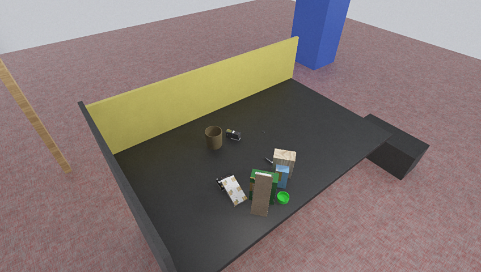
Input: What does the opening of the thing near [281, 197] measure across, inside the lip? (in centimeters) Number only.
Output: 5.0
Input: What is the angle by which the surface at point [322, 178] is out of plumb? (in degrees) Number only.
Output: 90
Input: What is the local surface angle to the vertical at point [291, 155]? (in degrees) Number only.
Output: 77
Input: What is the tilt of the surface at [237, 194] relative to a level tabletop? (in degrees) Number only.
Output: 17
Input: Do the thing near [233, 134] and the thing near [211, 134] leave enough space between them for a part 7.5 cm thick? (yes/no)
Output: No
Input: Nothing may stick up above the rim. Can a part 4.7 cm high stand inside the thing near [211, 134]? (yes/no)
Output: Yes
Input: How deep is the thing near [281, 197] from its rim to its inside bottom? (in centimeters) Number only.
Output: 2.0
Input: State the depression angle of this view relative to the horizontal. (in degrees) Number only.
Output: 42
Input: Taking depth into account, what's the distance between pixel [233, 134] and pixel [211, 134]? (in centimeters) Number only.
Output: 12.5
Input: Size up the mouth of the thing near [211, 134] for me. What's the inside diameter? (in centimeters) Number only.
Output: 8.5
